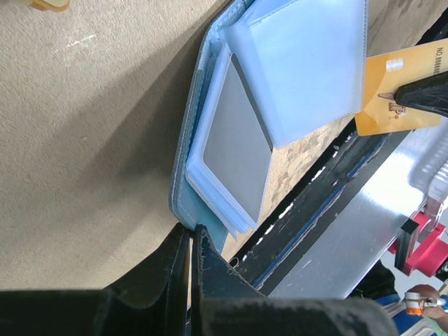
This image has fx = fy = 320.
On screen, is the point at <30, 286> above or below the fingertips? below
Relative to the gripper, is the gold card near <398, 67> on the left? no
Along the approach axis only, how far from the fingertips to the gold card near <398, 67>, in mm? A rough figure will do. 89 millimeters
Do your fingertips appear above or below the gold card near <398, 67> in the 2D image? below
